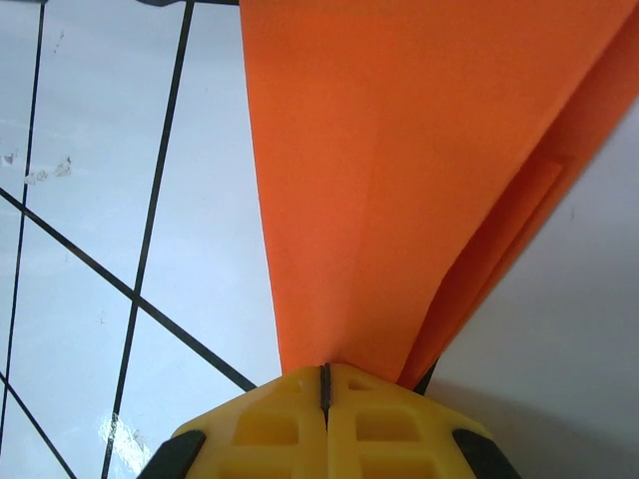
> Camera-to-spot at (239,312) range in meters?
0.111
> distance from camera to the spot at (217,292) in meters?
0.116
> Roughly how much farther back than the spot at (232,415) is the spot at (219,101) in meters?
0.043
